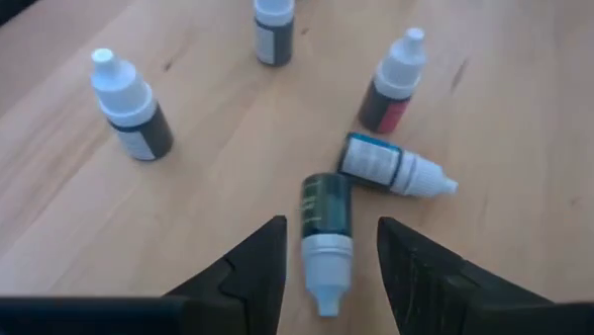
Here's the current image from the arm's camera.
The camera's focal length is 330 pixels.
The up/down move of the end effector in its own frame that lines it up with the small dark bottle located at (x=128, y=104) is 4.2 cm up.
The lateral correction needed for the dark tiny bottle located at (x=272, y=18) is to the left.
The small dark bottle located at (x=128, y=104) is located 8.2 cm from the end effector's fingertips.
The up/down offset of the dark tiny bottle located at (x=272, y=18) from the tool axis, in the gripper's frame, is 7.3 cm up.
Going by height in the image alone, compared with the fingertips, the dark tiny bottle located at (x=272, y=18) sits higher.
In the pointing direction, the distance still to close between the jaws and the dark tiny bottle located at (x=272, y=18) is 6.3 cm.
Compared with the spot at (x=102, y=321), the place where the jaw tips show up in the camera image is higher.
